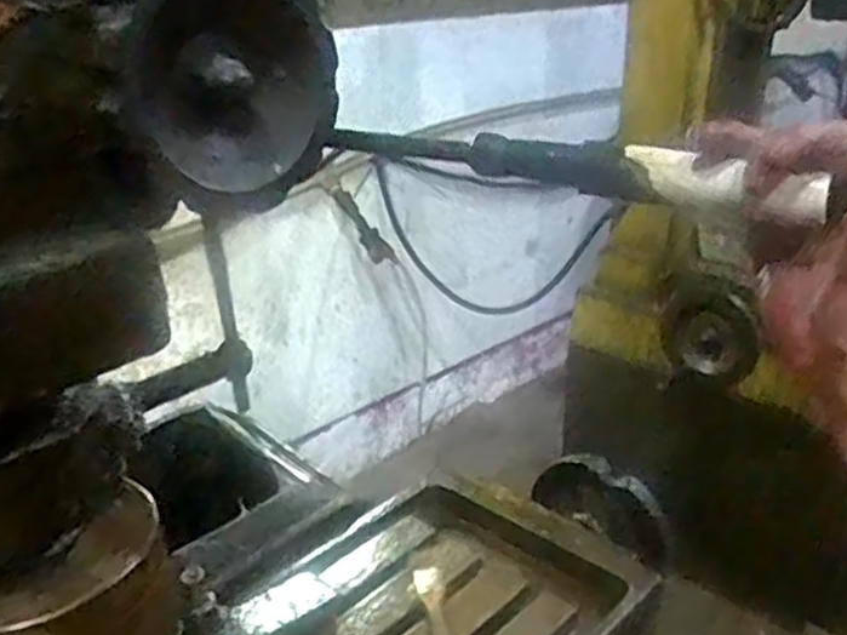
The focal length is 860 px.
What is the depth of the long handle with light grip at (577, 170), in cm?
40.2
